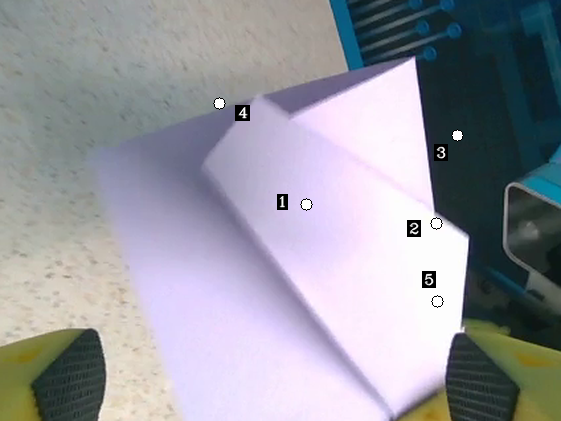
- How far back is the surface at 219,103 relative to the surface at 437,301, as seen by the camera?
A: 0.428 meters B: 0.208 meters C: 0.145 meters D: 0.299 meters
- D
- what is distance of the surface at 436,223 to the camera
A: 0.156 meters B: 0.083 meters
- A
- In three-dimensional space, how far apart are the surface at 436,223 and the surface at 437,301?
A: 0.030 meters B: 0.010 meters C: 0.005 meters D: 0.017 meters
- A
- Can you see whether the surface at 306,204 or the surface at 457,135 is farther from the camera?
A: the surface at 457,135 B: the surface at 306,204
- A
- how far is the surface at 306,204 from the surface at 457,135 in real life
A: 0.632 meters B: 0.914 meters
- A
